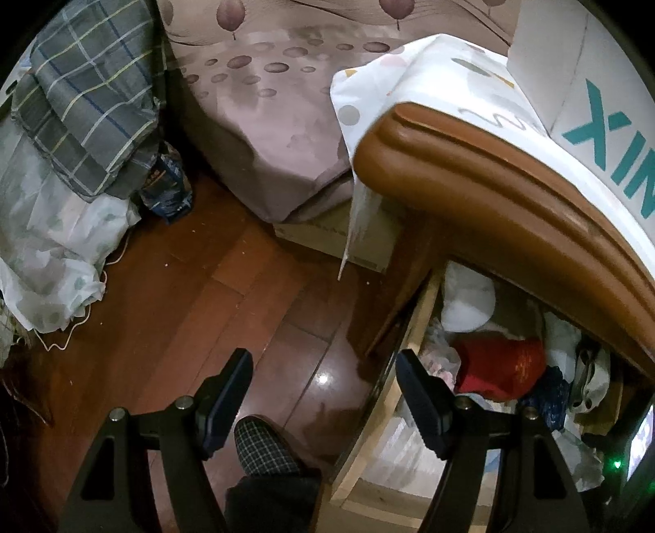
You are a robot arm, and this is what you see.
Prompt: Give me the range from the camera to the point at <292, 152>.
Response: 41.4 centimetres

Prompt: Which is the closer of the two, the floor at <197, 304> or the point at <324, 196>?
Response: The point at <324, 196>

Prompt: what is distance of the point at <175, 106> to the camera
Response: 53.8 centimetres

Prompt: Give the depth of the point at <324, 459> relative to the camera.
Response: 43.4 centimetres

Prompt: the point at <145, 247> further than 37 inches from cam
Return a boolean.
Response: False

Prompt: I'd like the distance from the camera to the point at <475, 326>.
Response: 23.6 centimetres

